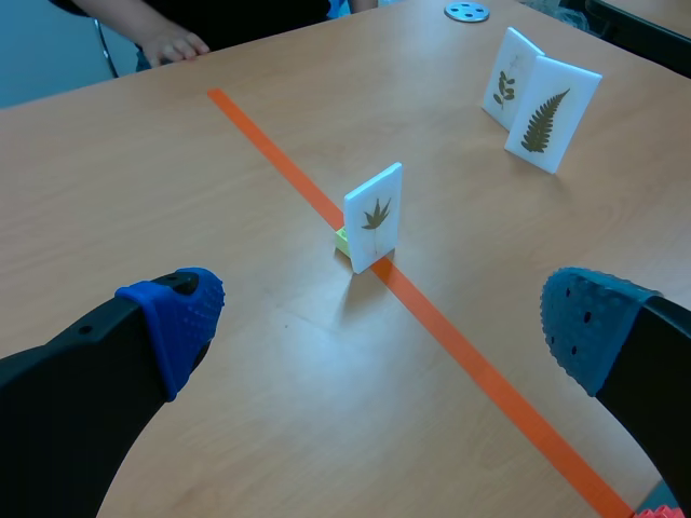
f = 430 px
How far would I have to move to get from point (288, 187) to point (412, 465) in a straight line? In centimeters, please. 28.3
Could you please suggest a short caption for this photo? Leaf cards on a table
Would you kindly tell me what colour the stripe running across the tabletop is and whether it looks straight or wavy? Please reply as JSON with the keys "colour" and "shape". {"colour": "orange", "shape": "straight"}
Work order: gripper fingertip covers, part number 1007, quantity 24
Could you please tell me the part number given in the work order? 1007
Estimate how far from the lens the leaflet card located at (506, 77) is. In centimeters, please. 48.9
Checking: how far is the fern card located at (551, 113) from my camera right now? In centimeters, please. 43.3
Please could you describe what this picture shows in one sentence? Two black gripper fingers with blue tips reach over a wooden table where three white cards with leaf designs stand upright, while a person sits at the far side.
